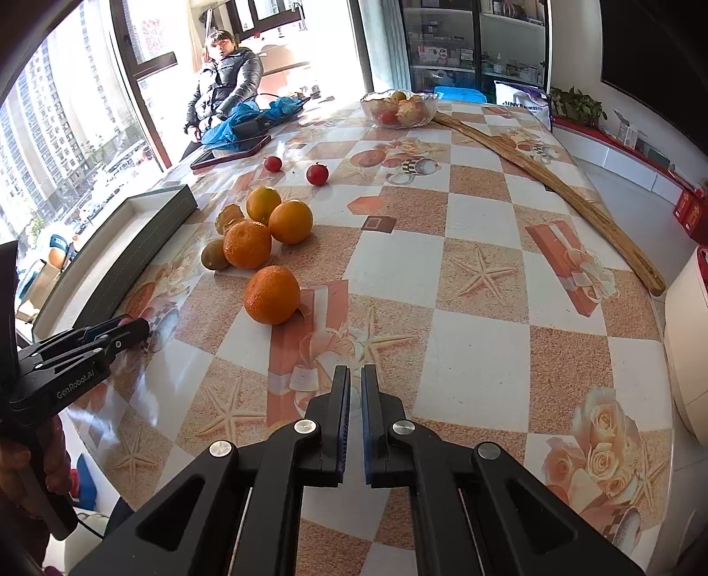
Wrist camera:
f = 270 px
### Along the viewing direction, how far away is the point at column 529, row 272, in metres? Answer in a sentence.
From the viewpoint of this photo, the point at column 529, row 272 is 0.162 metres away.

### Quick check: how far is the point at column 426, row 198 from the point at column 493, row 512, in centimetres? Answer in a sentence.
The Euclidean distance from the point at column 426, row 198 to the point at column 493, row 512 measures 23.0 centimetres.

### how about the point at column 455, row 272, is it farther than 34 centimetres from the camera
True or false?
False.

